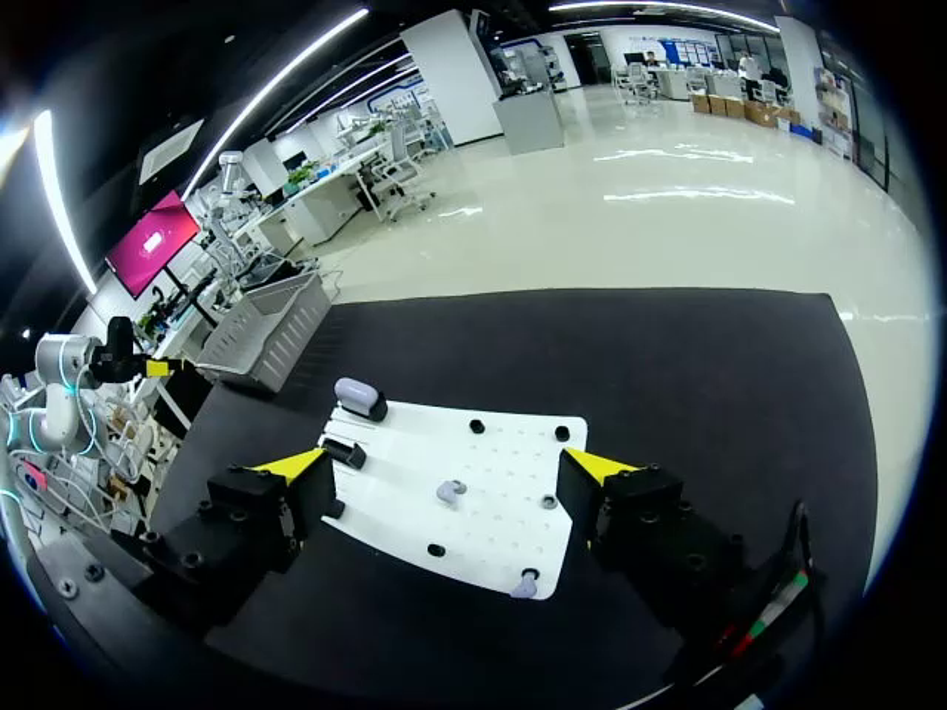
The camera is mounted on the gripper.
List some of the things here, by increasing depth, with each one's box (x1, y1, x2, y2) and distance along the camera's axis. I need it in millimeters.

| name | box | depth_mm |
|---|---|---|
| small gray plastic part | [510, 571, 537, 599] | 163 |
| small gray plastic part | [437, 481, 468, 506] | 246 |
| white perforated board | [323, 401, 587, 599] | 256 |
| black plastic part | [321, 438, 367, 470] | 288 |
| small gray plastic part | [334, 377, 379, 417] | 308 |
| gray plastic basket | [197, 272, 330, 393] | 654 |
| office chair | [371, 123, 437, 222] | 2830 |
| white desk | [232, 145, 385, 254] | 3526 |

